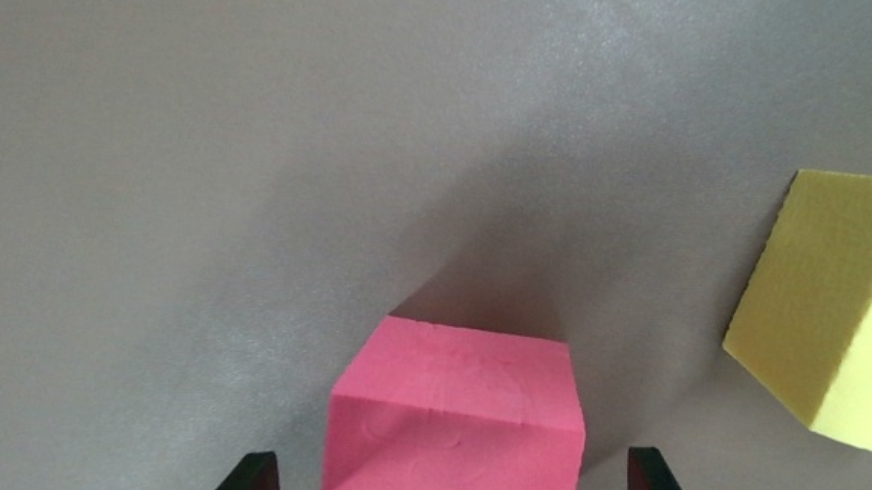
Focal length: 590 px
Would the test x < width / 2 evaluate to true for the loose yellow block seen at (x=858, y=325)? No.
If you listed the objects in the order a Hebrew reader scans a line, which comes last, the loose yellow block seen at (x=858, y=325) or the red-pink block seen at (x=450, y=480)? The red-pink block.
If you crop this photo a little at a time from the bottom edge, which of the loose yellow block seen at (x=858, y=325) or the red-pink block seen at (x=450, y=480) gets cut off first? The red-pink block.
